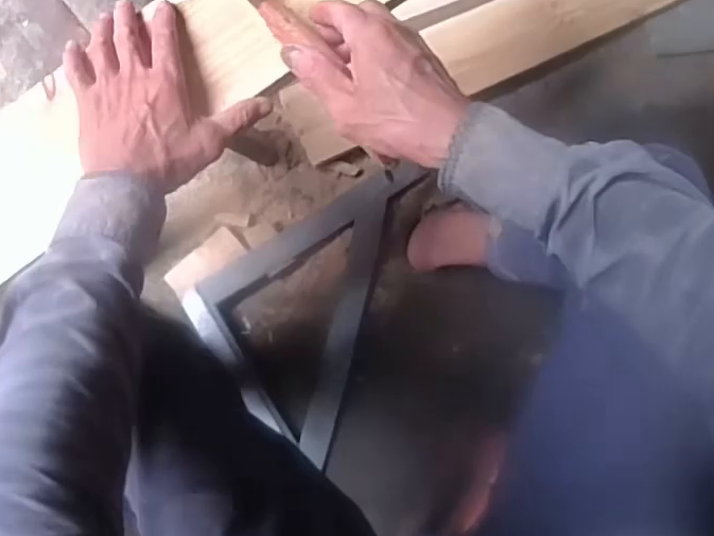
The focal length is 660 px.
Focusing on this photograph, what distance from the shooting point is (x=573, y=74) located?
3.413 feet

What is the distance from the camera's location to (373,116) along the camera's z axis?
1.241 ft

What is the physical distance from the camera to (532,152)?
34.9 cm

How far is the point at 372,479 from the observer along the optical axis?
91.1cm

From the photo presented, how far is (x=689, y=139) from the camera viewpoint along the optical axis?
1.003 metres

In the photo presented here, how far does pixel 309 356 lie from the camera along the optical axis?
3.039ft

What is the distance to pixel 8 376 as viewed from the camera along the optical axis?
11.21 inches

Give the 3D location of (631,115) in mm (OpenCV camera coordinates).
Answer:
(468, -236, 1004)

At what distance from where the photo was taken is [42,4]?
0.515 meters

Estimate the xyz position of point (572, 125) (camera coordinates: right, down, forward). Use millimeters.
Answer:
(355, -219, 1003)

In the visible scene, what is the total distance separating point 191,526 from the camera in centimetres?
43.4
